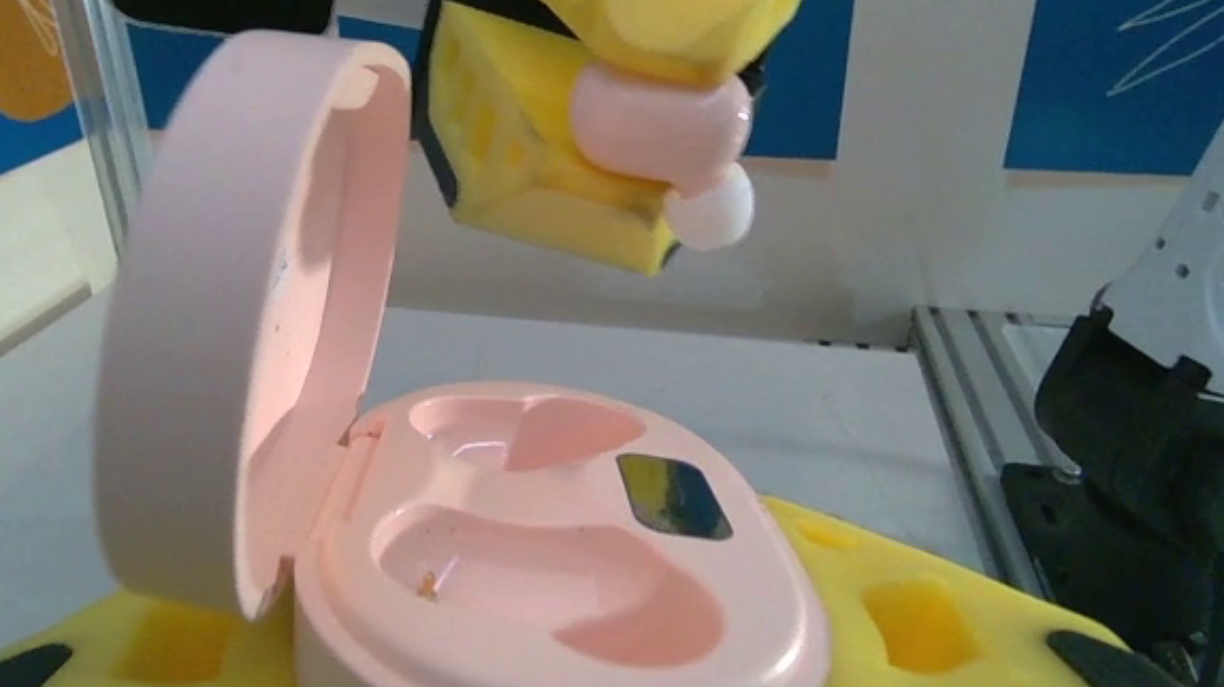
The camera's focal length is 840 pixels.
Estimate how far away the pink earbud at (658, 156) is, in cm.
9.9
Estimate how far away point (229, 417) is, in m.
0.059
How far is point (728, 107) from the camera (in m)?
0.094
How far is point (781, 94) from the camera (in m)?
0.658
